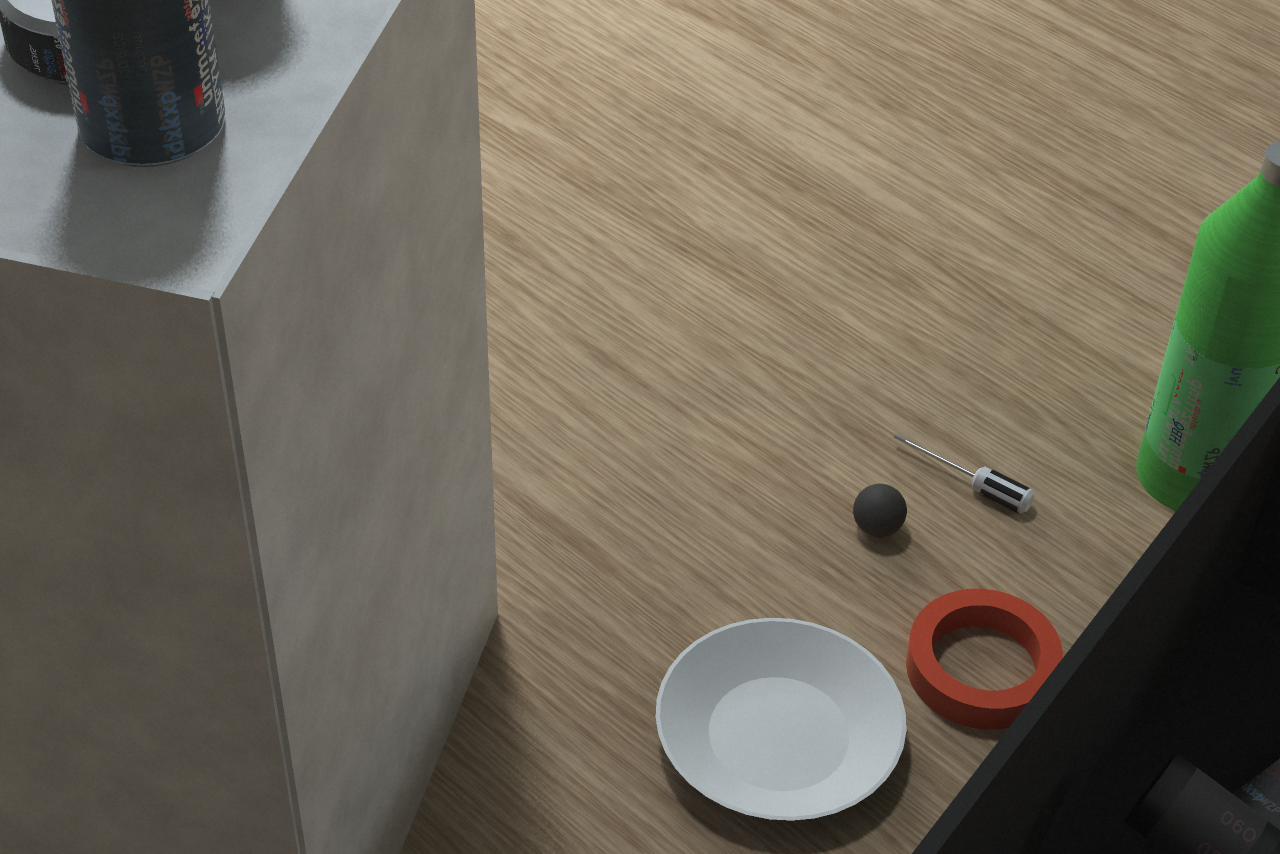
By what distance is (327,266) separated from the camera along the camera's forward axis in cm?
103.5

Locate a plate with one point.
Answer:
[781,719]

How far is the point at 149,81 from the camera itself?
0.93 m

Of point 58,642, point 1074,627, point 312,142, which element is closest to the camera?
point 312,142

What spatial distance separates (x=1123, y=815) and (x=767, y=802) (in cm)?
23.8

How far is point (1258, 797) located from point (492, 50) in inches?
39.89

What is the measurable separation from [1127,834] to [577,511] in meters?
0.47

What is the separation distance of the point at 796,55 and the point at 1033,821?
0.91 m

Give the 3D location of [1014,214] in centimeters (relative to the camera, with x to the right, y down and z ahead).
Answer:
(32.5, -18.5, 188.6)

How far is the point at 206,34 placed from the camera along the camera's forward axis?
94.2 cm

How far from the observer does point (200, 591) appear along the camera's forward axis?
1052 mm

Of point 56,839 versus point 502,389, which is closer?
point 56,839

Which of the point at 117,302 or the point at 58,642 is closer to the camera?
the point at 117,302

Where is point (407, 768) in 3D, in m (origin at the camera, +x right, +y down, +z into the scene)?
(-0.149, 0.219, 1.391)

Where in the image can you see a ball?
(880, 510)

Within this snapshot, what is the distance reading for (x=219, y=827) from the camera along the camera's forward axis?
1203mm

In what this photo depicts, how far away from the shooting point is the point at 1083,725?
4.440 ft

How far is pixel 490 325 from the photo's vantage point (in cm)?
177.2

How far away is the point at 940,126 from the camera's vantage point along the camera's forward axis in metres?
1.97
